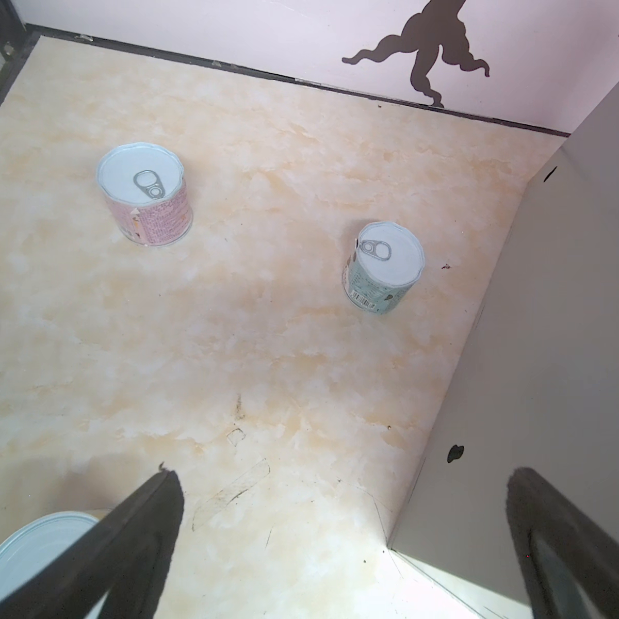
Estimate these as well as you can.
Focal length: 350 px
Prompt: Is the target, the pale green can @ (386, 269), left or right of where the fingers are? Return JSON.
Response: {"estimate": "right"}

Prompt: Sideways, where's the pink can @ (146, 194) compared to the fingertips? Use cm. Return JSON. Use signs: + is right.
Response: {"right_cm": -17.6}

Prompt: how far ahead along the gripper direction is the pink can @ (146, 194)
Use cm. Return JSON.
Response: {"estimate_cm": 26.5}

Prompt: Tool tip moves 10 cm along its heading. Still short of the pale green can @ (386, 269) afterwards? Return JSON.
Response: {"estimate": true}

